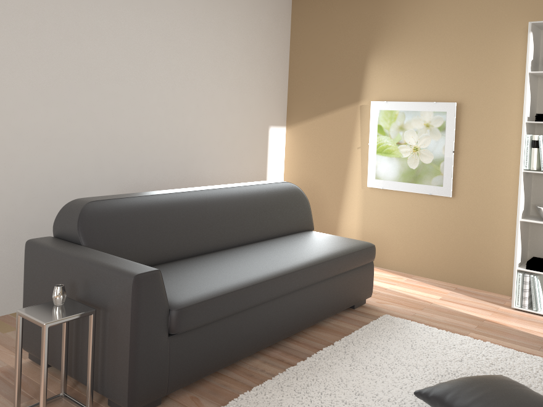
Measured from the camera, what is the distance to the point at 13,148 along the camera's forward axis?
11.4 ft

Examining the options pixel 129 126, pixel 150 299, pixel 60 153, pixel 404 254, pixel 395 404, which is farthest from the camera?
pixel 404 254

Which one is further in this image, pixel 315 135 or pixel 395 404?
pixel 315 135

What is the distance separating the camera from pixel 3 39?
3.32 meters

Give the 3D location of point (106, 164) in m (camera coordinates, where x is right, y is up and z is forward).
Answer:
(-1.23, 0.29, 4.05)

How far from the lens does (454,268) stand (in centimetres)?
476

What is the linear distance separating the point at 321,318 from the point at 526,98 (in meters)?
2.20

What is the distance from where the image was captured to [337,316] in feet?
12.7

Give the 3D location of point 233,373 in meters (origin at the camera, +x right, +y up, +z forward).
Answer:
(-0.20, -0.88, 2.97)

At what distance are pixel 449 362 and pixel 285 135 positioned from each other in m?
3.17

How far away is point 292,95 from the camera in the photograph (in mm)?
5641

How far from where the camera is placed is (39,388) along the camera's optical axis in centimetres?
273

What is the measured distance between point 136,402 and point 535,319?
2.90 m

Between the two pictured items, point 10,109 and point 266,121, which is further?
point 266,121

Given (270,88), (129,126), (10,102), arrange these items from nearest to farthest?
1. (10,102)
2. (129,126)
3. (270,88)

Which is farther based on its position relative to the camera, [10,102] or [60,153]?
[60,153]

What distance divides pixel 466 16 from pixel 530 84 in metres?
0.88

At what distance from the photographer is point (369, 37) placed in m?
5.02

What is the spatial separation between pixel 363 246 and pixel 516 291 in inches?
49.4

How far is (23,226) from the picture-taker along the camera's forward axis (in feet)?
11.9

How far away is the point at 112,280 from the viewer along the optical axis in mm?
2445

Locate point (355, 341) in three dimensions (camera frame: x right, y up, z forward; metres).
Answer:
(0.50, -0.82, 3.35)

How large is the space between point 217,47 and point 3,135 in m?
2.05
